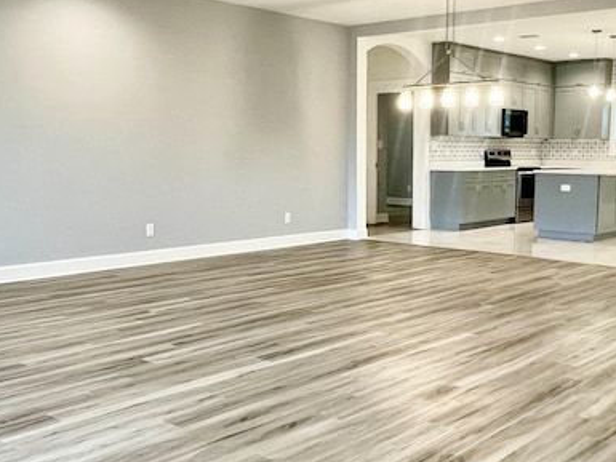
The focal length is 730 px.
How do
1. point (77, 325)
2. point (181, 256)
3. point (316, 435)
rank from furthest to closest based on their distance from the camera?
point (181, 256), point (77, 325), point (316, 435)

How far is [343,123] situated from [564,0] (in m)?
3.25

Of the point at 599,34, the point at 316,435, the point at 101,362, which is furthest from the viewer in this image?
the point at 599,34

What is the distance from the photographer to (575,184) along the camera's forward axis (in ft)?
31.0

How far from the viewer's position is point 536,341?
4476 mm

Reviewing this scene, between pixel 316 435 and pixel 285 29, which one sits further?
pixel 285 29

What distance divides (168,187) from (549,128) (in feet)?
25.2

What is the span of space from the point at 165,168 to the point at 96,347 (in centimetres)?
365

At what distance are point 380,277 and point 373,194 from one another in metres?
4.82

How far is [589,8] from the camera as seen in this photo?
7.22 m

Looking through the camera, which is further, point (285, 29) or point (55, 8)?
point (285, 29)

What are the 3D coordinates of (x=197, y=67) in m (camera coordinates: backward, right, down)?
(-8.07, -1.17, -1.74)

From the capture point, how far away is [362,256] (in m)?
8.20

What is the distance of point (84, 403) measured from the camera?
3527mm

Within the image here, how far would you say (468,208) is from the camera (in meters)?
10.6

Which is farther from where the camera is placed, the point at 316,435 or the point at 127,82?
the point at 127,82

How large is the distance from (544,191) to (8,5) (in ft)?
22.1

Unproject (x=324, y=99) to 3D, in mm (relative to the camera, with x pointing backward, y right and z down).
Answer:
(-9390, 216, -1662)

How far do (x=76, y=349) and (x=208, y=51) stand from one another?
4.55 meters

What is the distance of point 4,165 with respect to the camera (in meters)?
6.73

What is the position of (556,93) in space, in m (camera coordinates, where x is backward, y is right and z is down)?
(-12.77, 4.41, -2.45)

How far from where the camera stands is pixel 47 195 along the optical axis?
23.0 feet

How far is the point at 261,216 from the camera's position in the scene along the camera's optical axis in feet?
28.9
